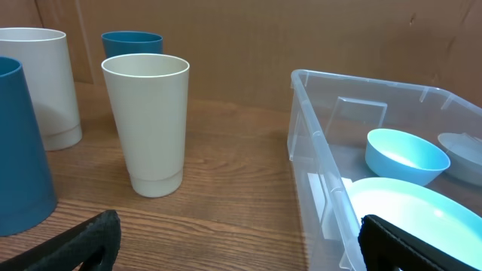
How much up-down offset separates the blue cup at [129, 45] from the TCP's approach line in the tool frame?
up: 36 millimetres
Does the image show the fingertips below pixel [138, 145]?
yes
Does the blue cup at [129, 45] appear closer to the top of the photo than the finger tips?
yes
